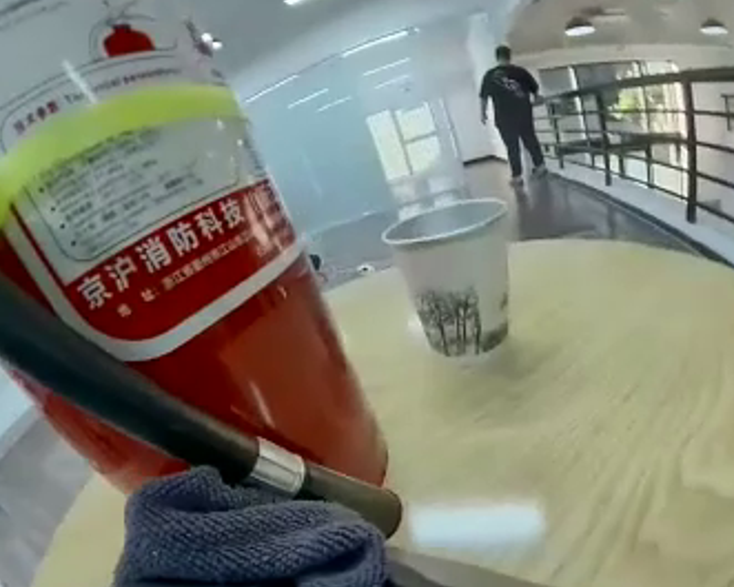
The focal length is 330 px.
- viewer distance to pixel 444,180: 4.93 metres.
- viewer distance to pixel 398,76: 4.48 metres.
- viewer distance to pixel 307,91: 4.71 metres.
